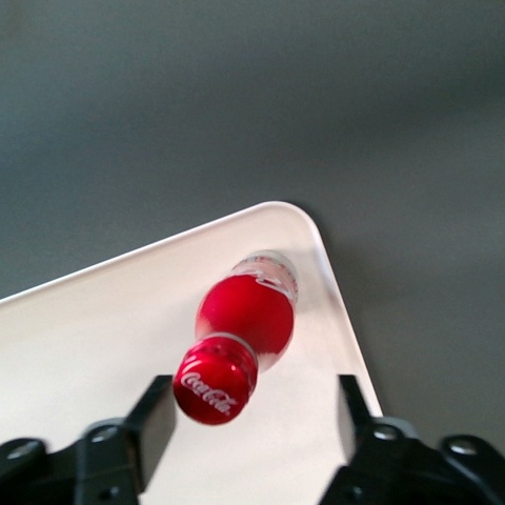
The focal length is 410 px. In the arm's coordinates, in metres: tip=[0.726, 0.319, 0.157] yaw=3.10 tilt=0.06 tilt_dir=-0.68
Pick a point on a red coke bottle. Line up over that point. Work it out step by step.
Red coke bottle: at (248, 312)
Spot straight below the gripper: (250, 392)
Error right in the image ≈ -0.003 m
Error up in the image ≈ 0.024 m
Image right, in the arm's axes = (cos(yaw), sin(yaw)) = (cos(3.10), sin(3.10)) = (-0.999, 0.042)
Image up, in the arm's axes = (-sin(yaw), cos(yaw)) = (-0.042, -0.999)
Move = error right × image right + error up × image up = -0.003 × (-0.999, 0.042) + 0.024 × (-0.042, -0.999) = (0.002, -0.024) m
Target = tip + move = (0.726, 0.319) + (0.002, -0.024) = (0.728, 0.295) m
Length of the move = √(0.002² + (-0.024)²) = 0.024 m
Lined up before the move (within 0.02 m)? 0.024 ≥ 0.02, so no
